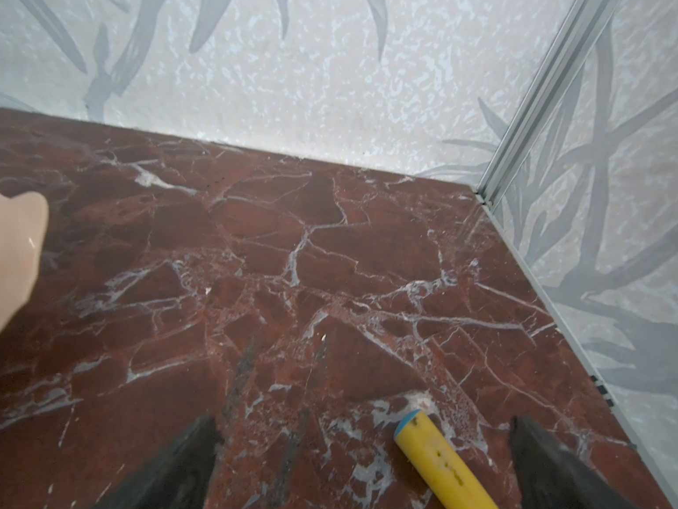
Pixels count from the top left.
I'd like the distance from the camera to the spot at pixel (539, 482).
7.4 cm

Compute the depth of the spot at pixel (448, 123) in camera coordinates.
45.4 cm

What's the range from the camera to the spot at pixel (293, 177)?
39.3 cm

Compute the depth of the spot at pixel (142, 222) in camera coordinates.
29.1 cm

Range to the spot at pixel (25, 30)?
36.9 cm

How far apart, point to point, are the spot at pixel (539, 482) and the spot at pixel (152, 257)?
29.0 cm

